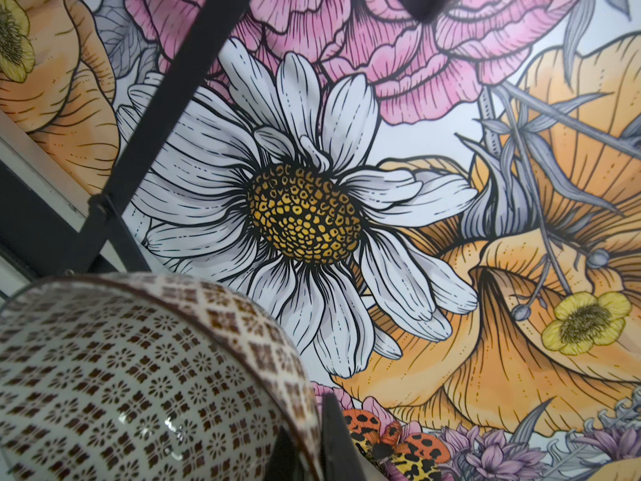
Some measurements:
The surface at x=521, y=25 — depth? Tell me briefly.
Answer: Looks like 18.2 centimetres.
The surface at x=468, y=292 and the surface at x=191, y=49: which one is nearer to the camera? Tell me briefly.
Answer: The surface at x=191, y=49 sits closer.
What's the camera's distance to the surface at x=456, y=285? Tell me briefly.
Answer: About 23.6 centimetres.
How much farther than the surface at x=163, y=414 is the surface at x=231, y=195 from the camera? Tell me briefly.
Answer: About 11.9 centimetres further away.
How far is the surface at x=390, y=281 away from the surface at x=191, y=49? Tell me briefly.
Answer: Estimated: 20.7 centimetres.
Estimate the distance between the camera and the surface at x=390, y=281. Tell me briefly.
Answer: I'd estimate 24.4 centimetres.
